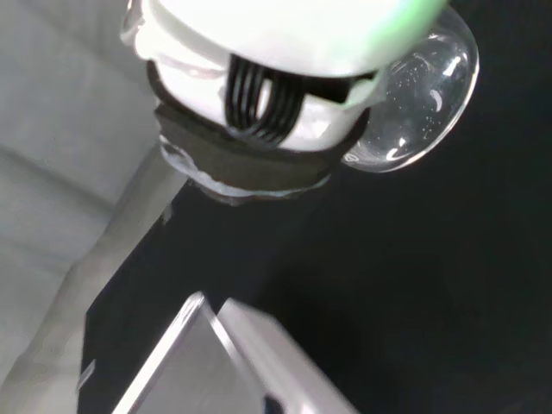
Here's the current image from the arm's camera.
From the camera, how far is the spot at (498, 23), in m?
0.42m
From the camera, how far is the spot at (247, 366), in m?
0.33m
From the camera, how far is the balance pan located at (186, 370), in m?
0.39m
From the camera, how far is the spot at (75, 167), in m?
1.02m
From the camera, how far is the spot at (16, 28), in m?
0.88m
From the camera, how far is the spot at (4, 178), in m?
0.97m
